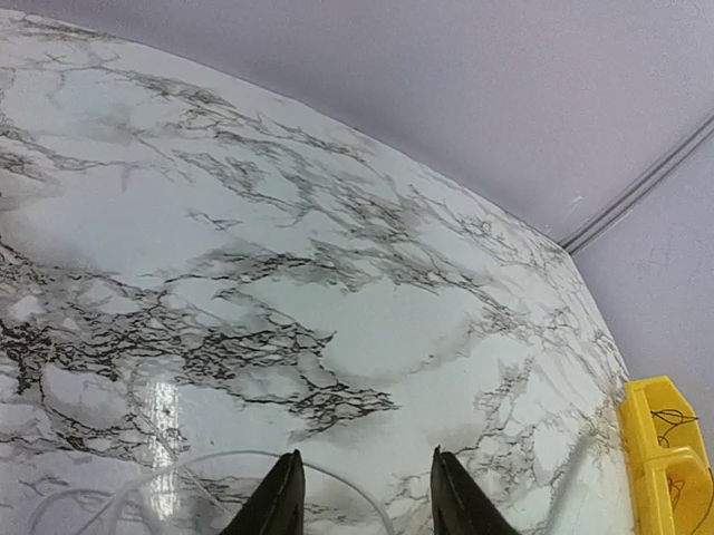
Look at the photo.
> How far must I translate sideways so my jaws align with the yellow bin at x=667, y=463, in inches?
14 to the right
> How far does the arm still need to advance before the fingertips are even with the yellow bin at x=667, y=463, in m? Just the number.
0.12
